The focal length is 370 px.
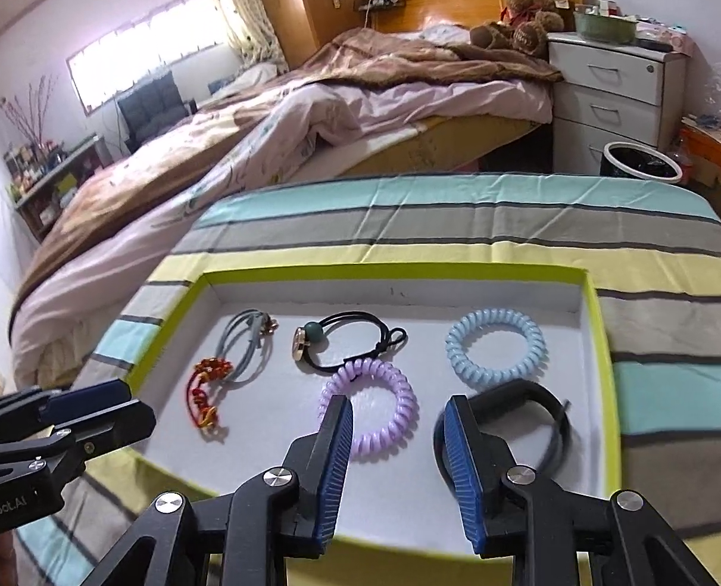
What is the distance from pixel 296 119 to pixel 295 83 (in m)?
1.145

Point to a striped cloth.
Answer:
[696, 333]

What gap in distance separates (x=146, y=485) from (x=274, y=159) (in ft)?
2.127

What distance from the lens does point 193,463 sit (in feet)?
0.623

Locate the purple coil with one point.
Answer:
(369, 368)

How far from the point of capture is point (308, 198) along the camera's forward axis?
0.390 m

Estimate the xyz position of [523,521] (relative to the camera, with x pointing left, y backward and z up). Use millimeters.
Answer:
(-34, -62, -49)

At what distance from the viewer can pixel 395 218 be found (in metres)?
0.318

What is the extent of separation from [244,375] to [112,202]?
90.7 cm

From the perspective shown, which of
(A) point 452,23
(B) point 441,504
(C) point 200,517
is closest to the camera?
(C) point 200,517

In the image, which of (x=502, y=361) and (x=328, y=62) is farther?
(x=328, y=62)

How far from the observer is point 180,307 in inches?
10.29

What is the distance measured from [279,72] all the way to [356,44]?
0.917 metres

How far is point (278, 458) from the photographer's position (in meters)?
0.180

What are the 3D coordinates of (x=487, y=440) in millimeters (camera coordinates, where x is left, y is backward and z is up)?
(-34, -89, -40)

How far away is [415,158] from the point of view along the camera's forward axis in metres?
0.886

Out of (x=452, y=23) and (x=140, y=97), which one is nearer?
(x=452, y=23)

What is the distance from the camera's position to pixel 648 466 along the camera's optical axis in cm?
11.8

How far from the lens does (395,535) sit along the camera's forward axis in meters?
0.137

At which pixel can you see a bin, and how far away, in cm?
(643, 160), 79.6 cm
